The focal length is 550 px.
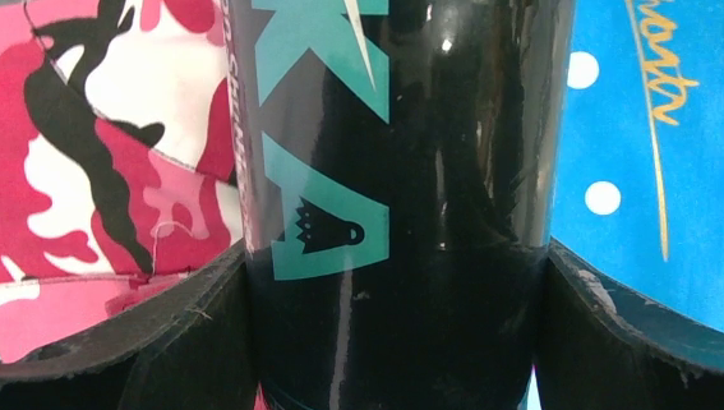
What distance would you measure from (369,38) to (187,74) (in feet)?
0.677

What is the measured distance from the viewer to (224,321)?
0.103 m

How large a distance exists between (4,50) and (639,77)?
12.11 inches

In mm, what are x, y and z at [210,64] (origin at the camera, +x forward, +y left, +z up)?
(266, 72, 67)

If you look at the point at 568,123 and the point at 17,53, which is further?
the point at 17,53

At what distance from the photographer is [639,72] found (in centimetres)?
24.7

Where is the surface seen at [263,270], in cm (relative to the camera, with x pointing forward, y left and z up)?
(11.0, 1.9, -1.2)

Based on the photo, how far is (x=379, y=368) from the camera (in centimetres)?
10.7

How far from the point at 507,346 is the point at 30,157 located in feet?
0.847

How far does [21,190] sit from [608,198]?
28.4cm

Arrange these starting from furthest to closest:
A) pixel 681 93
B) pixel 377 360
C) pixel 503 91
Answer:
pixel 681 93, pixel 377 360, pixel 503 91

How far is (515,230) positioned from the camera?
100mm

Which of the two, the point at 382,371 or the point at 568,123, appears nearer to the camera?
the point at 382,371

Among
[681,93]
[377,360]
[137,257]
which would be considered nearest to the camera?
[377,360]

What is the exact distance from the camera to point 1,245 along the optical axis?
0.284 m

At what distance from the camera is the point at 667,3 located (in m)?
0.241

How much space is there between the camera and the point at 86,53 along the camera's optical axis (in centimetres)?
27.7

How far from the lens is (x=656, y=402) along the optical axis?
0.066 metres

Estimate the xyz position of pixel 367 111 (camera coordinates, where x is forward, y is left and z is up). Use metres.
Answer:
(0.086, -0.001, 0.015)

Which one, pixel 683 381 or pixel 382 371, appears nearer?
pixel 683 381

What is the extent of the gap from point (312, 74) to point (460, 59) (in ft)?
0.075

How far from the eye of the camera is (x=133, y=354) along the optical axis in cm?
7.4

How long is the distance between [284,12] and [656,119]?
221 mm
